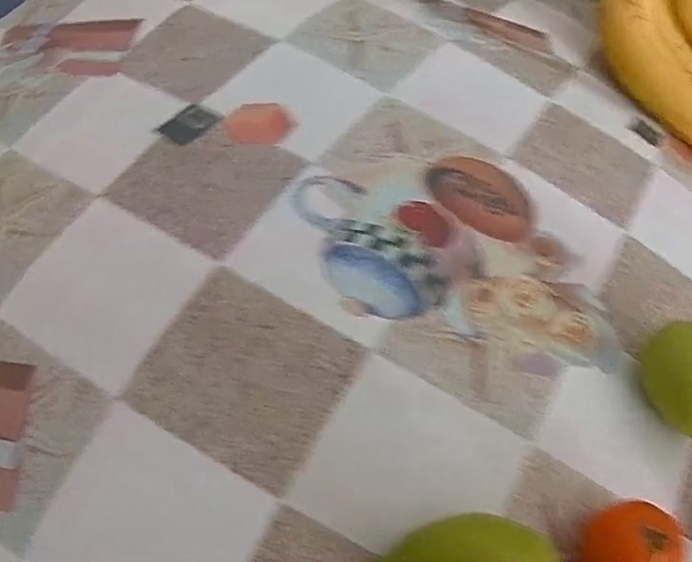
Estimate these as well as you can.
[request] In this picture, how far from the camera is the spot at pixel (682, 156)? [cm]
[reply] I'd say 30.2 cm.
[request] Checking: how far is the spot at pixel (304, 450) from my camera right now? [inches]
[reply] The spot at pixel (304, 450) sits about 7.2 in away.
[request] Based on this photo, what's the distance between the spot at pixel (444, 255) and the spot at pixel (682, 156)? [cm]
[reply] Around 18.1 cm, point to point.
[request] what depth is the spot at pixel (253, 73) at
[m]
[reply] 0.276 m.
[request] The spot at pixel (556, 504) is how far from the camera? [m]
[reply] Maybe 0.182 m.
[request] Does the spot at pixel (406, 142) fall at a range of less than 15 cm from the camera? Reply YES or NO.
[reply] NO
